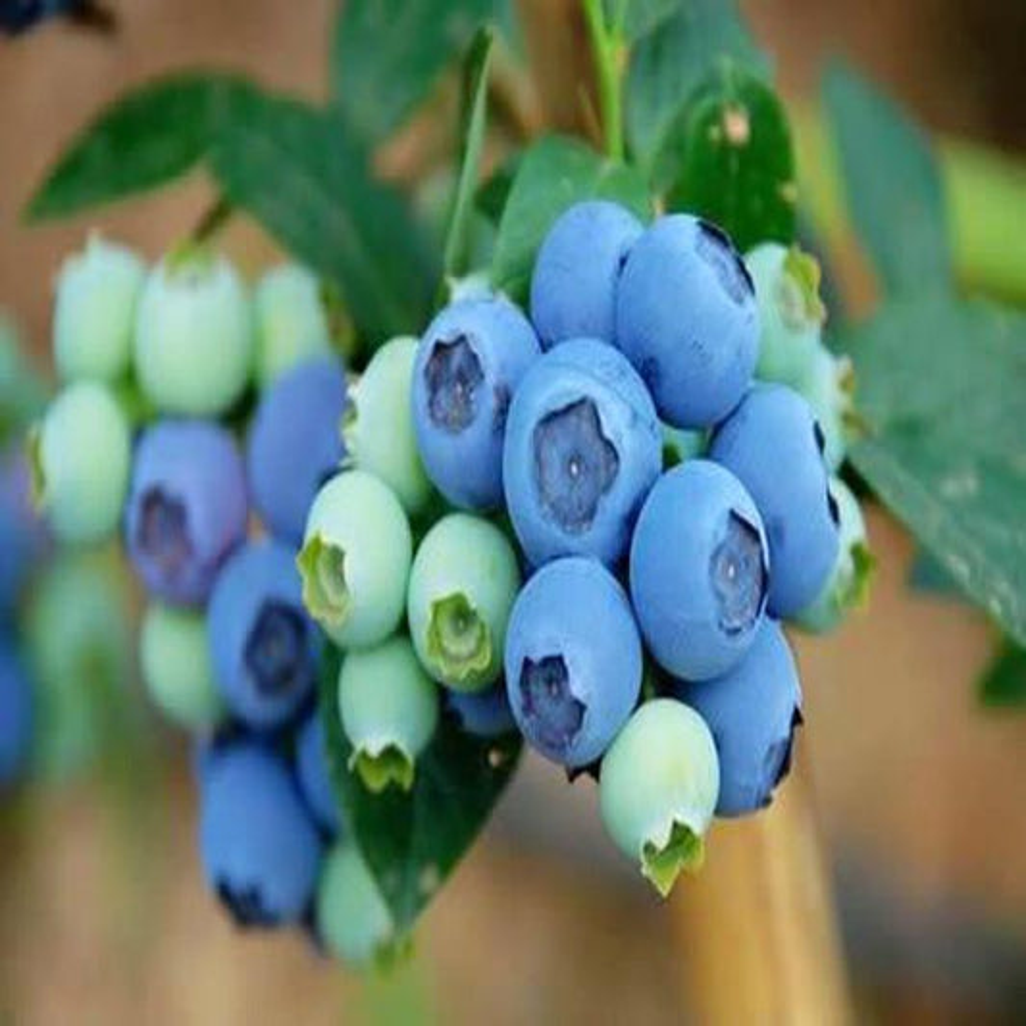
What is the depth value of the blueberry at <782, 489>?
0.311 m
Compute the depth of the pale green berry at <661, 790> in camera coordinates.
0.300 m
Is it the case that pixel <270, 462> is closer to the camera than pixel <663, 724>? Answer yes or no.
No
Depth to the green leaf at <422, 811>, please.
0.345 m
How far is pixel <732, 541> from where the picture was taken?
0.300 m
How far apart, point to point, are the blueberry at <782, 489> and the green leaf at <422, 811>?
0.049 m
